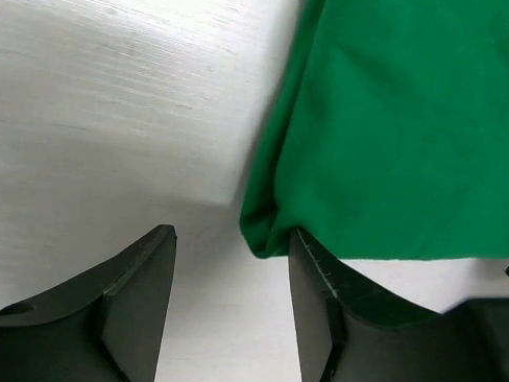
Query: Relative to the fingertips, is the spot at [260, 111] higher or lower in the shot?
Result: higher
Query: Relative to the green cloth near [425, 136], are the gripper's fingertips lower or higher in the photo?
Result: lower
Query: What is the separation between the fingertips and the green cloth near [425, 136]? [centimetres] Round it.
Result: 9
